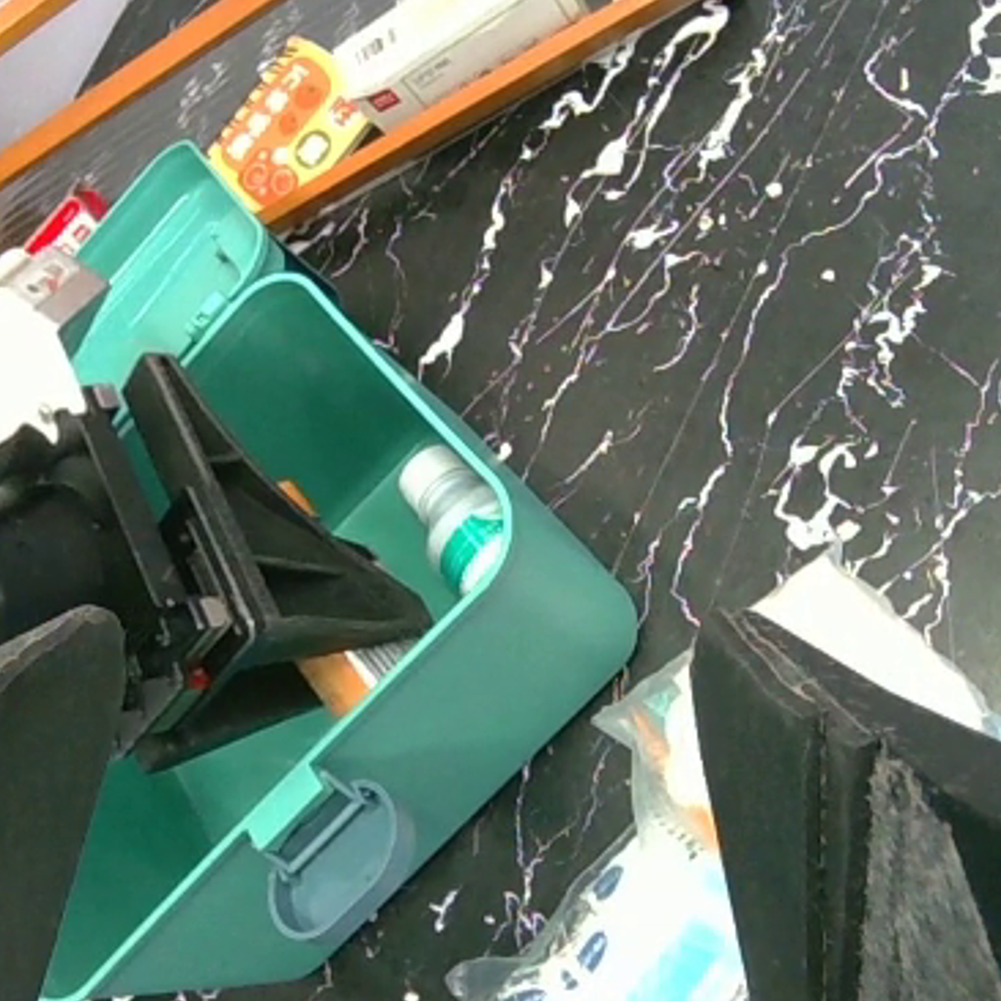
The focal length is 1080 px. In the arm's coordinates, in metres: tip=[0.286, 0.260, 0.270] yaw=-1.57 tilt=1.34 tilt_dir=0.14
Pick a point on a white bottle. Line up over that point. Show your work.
White bottle: pixel (447, 496)
Going straight down, the gripper lands at: (815, 833)
Offset right in the image ≈ -0.110 m
Offset up in the image ≈ 0.128 m
Image right, in the arm's axes = (cos(yaw), sin(yaw)) = (cos(-1.57), sin(-1.57)) = (0.001, -1.000)
Image up, in the arm's axes = (-sin(yaw), cos(yaw)) = (1.000, 0.001)
Move = offset right × image right + offset up × image up = -0.110 × (0.001, -1.000) + 0.128 × (1.000, 0.001) = (0.128, 0.110) m
New position = tip + move = (0.286, 0.260) + (0.128, 0.110) = (0.414, 0.370) m
Distance to move = √(0.128² + 0.110²) = 0.169 m
Lined up already (within 0.02 m)? 0.169 ≥ 0.02, so no
